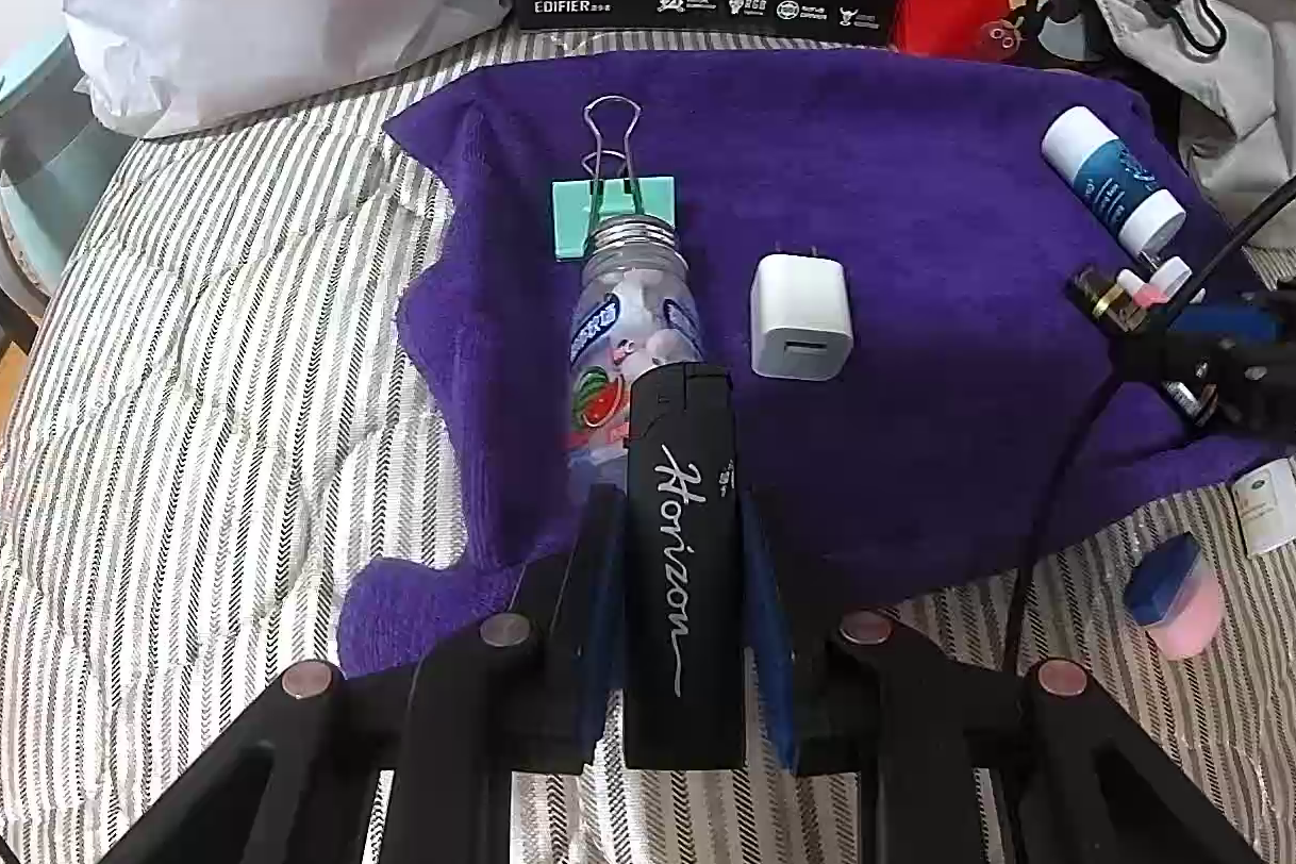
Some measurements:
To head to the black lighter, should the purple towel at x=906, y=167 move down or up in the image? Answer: Down
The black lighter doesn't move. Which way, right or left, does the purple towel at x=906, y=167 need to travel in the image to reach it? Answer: Left
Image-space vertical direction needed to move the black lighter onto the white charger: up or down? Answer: Up
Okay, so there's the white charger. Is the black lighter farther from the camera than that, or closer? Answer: Closer
